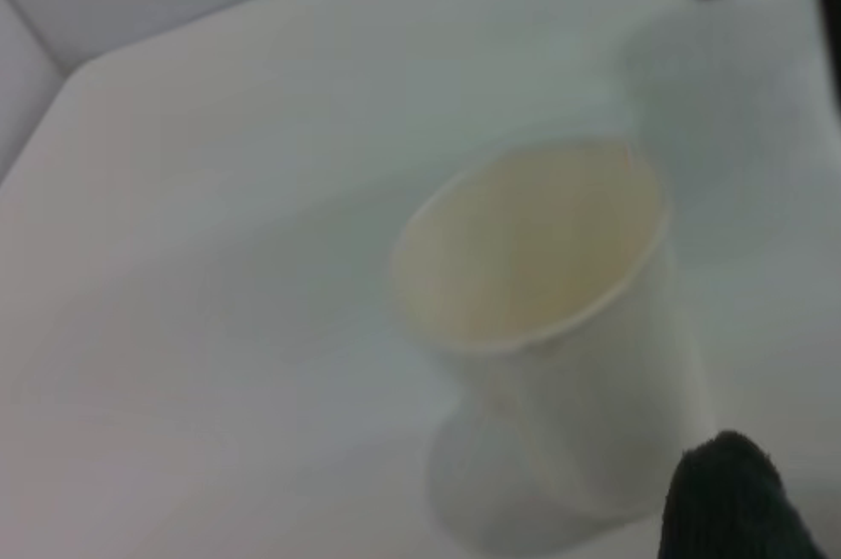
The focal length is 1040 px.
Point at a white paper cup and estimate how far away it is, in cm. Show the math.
Position in the image: (536, 266)
Edges: (512, 152), (585, 513)
Apparent size = sqrt((585 - 512)**2 + (513 - 152)**2) = 368 px
Real size ~ 9.9 cm
Distance = focal length * real size / apparent size = 1040 * 9.9 / 368 = 28.0 cm
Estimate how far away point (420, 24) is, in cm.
55.5
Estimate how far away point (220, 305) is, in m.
0.417
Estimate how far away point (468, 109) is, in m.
0.468
